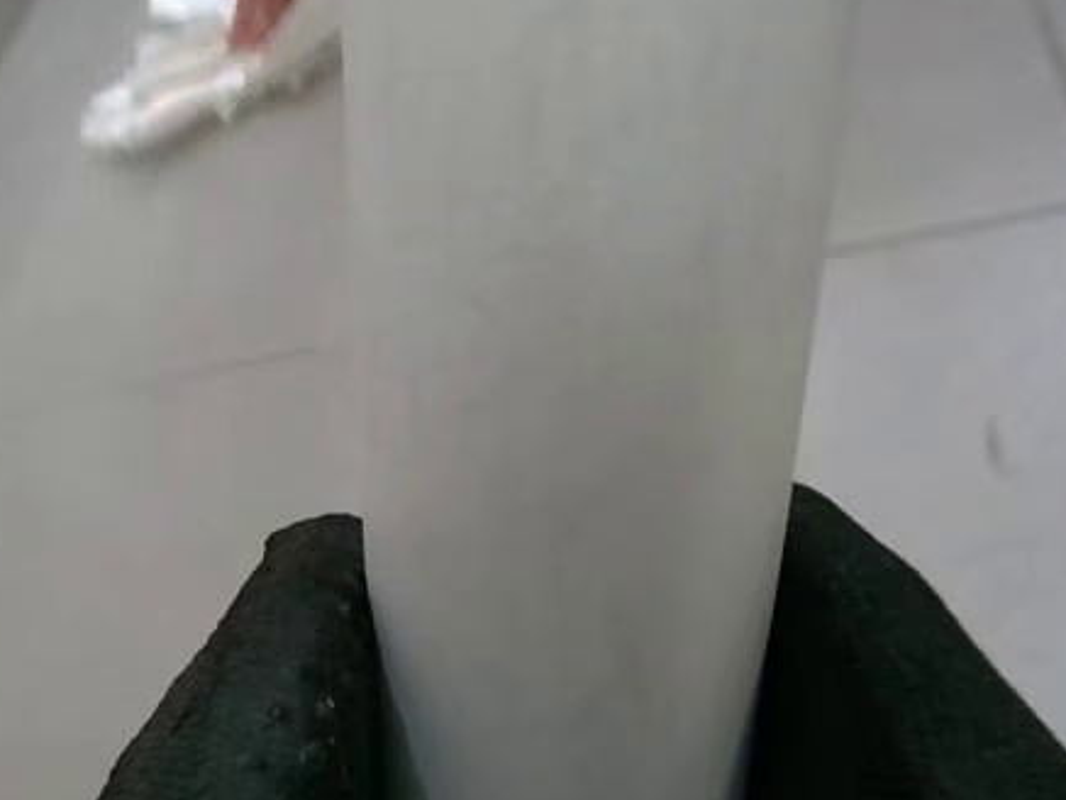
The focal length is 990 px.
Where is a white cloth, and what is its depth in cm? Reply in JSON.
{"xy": [191, 79], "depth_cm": 76.7}
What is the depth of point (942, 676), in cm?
6.3
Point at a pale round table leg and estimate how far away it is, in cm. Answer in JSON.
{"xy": [593, 235], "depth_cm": 5.9}
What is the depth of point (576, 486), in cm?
6.2
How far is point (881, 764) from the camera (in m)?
0.06
